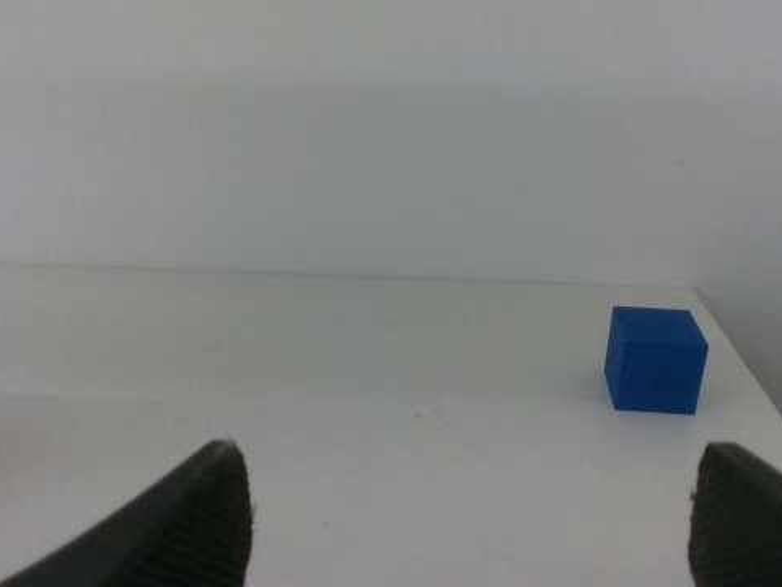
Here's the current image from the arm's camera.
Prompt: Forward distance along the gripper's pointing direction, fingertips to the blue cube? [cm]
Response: ~32.7 centimeters

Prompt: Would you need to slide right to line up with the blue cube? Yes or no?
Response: Yes

